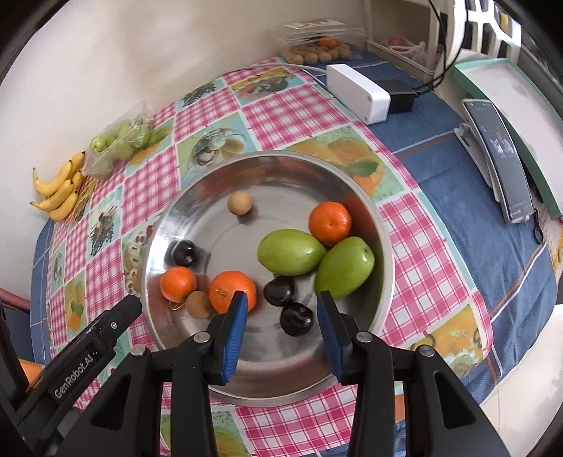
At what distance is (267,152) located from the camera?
0.21 meters

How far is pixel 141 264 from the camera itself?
0.781 feet

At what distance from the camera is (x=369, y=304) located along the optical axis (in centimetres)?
14.9

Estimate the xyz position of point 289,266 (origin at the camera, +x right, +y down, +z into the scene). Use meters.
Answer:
(0.007, 0.020, 0.167)

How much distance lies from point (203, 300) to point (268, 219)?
0.10m

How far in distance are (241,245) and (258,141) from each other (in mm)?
144

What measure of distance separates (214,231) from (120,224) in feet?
0.63

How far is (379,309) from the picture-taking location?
0.440 ft

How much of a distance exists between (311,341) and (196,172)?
24.8 centimetres

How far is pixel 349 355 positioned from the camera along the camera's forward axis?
65 millimetres

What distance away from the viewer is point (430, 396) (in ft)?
0.13

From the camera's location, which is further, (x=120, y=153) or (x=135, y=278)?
(x=120, y=153)

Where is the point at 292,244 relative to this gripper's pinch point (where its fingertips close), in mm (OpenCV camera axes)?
(8, -35, 36)

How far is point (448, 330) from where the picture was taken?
0.14 metres

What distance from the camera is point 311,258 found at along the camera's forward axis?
0.543 feet

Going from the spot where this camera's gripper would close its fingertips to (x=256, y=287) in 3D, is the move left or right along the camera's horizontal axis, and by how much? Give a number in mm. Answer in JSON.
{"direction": "left", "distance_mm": 23}

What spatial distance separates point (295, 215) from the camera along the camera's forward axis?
0.21 m

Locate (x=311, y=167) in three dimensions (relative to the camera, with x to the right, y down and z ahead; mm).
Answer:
(29, -70, 194)

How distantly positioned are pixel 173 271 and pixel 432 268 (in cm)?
24.0

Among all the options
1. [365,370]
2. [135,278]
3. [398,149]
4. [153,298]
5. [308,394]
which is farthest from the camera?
[135,278]

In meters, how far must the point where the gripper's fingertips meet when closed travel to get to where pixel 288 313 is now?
0.04

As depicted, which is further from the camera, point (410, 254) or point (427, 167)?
point (427, 167)

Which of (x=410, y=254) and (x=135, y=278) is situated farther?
(x=135, y=278)

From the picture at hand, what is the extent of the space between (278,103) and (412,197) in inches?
9.33

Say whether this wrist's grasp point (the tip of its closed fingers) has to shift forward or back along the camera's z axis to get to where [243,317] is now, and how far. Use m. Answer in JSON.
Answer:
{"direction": "back", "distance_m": 0.029}

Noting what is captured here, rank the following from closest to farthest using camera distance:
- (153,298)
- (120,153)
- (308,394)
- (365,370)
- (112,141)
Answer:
(365,370), (308,394), (153,298), (120,153), (112,141)

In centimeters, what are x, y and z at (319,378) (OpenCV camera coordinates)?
(2.8, 9.8, 13.1)
